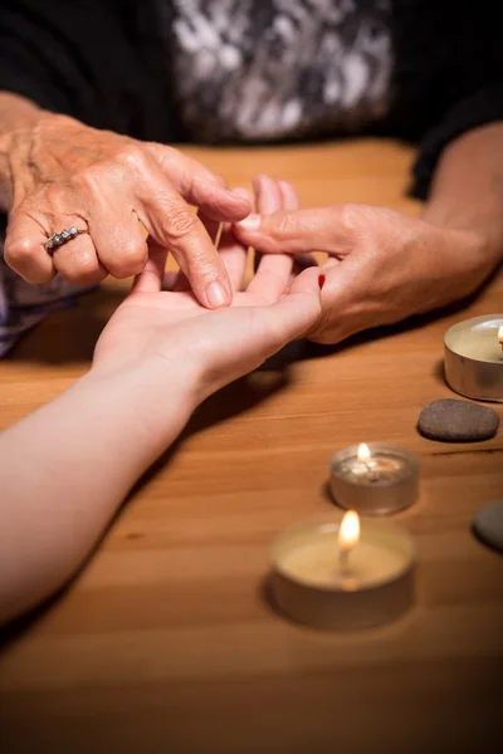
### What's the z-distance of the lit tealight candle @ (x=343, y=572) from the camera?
The camera is 61.1 centimetres from the lit tealight candle @ (x=343, y=572).

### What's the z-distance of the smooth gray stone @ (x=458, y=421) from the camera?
The camera is 71.9 centimetres from the smooth gray stone @ (x=458, y=421).

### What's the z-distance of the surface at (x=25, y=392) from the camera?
The camera is 78.5 centimetres from the surface at (x=25, y=392).

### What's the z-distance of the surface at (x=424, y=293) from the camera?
The camera is 83.6 centimetres from the surface at (x=424, y=293).

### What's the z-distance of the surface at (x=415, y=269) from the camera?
The camera is 82.1 centimetres from the surface at (x=415, y=269).

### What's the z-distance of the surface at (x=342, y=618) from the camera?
The camera is 59.6 centimetres from the surface at (x=342, y=618).

